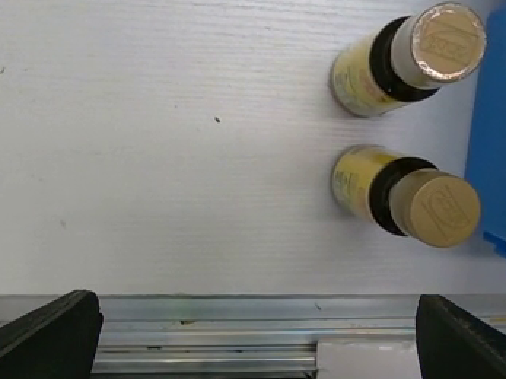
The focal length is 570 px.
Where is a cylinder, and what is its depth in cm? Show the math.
Position in the image: (397, 191)
Opposite edges: (388, 231), (424, 159)
Apparent size = √((424 − 388)² + (231 − 159)²) = 80 px
Actual size ≈ 3.5 cm
Depth = focal length × actual size / apparent size = 570 × 3.5 / 80 = 24.9 cm
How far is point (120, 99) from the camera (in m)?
0.345
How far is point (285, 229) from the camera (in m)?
0.366
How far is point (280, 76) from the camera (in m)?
0.347
